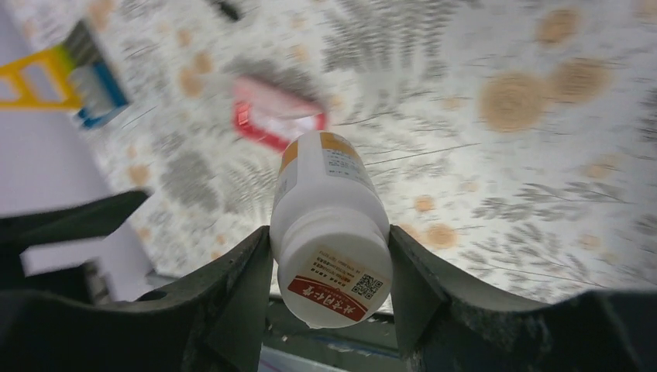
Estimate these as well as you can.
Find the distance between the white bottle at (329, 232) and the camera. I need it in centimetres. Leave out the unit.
11.1
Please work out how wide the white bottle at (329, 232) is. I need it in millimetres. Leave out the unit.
47
